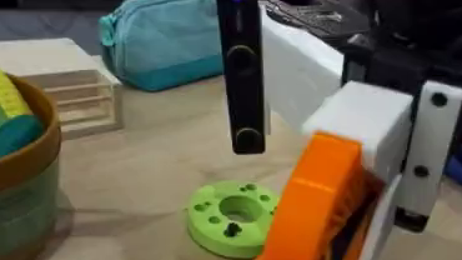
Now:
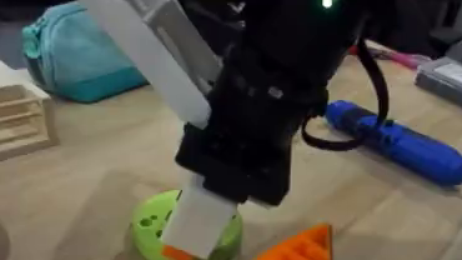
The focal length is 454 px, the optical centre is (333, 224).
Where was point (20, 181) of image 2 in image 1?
[87, 160]
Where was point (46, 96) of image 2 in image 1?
[117, 82]
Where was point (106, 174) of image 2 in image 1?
[165, 160]
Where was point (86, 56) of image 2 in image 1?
[155, 48]
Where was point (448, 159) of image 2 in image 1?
out of view
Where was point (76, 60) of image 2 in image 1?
[146, 50]
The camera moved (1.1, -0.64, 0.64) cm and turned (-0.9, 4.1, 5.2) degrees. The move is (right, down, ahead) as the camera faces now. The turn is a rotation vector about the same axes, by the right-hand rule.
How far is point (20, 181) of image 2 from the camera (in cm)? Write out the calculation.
In image 1: (87, 160)
Lens distortion: small
Corrected for the turn = (87, 160) rotated by (0.9, -4.1, -5.2) degrees = (37, 175)
Shift in x = 37 − 20 = 17 px
Pixels from centre = 37 − 333 = -296 px
Depth = (focal length × move right − pixels from centre × move ahead) ÷ shift = (454 × 1.1 − (-296) × 0.64) ÷ 17 = (499.4 − (-189.44)) ÷ 17 = 688.84 ÷ 17 = 40.5 cm
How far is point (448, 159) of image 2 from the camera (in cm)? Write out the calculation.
In image 1: out of view, so can't triangulate
Depth by eye ≈ 54.1 cm
